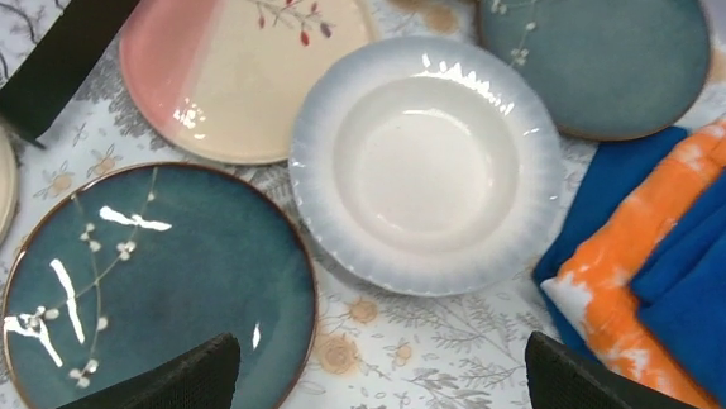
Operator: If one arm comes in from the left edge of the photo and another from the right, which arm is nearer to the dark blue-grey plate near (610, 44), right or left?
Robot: Right
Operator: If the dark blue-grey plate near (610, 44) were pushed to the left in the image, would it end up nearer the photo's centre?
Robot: Yes
